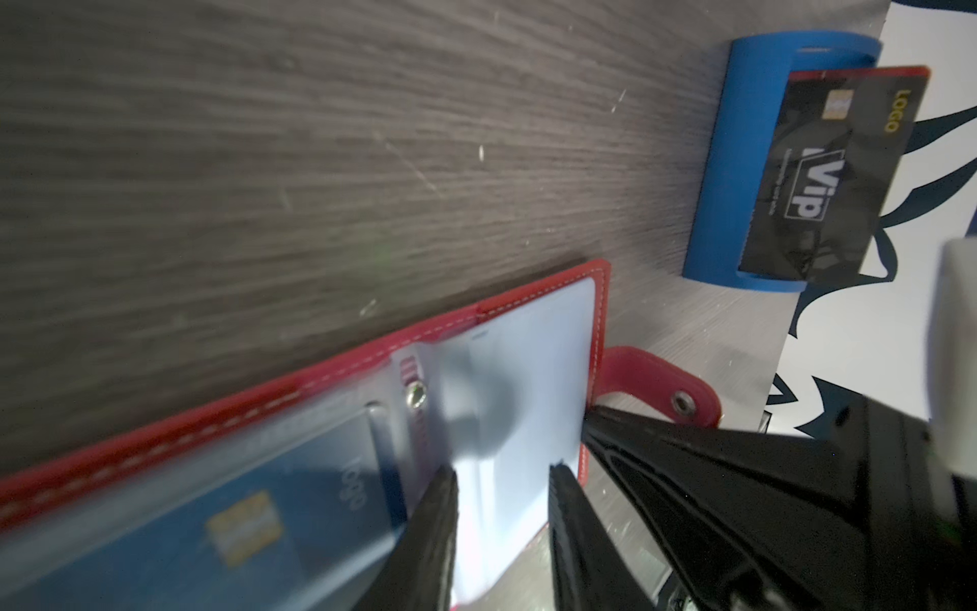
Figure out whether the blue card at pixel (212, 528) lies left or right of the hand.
Left.
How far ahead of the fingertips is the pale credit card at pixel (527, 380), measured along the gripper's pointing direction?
16 mm.
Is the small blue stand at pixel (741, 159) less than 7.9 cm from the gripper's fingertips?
No.
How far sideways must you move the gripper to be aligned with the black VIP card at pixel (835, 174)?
149 mm right.
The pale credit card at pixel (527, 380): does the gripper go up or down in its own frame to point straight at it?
Up.
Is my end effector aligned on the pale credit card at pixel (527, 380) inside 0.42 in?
No.
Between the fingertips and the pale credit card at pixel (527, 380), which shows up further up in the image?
The pale credit card at pixel (527, 380).
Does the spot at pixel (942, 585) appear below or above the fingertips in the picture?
Below.
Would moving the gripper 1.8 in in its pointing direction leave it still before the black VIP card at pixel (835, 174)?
Yes.
